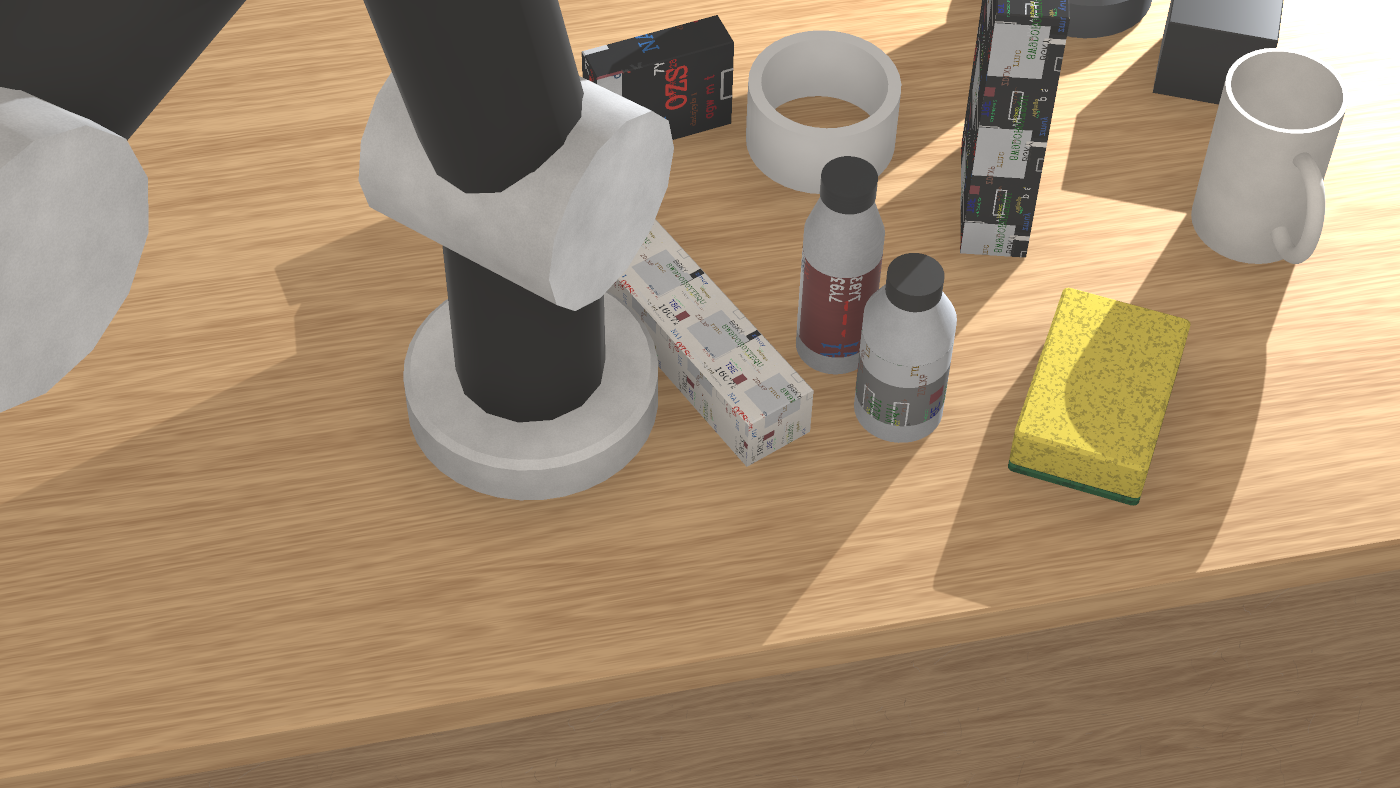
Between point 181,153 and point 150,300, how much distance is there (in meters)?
0.118

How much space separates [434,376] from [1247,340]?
1.522ft

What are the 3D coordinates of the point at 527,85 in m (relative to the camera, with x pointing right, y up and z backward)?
(-0.077, 0.138, -1.049)

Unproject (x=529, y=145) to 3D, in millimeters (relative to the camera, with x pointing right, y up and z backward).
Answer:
(-79, 114, -1083)

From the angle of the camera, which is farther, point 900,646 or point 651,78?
point 651,78

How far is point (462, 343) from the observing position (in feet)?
4.050

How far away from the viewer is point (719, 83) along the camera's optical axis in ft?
4.654

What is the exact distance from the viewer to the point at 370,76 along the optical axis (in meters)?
1.472

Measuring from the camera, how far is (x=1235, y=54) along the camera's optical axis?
1432 mm

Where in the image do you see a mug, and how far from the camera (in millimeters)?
[1266,164], 1322 millimeters

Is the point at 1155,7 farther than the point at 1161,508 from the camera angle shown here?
Yes

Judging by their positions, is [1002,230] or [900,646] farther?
[1002,230]

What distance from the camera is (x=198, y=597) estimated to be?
1229 mm

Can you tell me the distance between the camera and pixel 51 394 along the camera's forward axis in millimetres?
1311

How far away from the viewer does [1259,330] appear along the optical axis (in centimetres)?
135.3

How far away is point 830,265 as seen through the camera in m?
1.258

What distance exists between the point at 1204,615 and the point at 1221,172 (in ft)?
2.486

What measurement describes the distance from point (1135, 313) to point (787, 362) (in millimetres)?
200
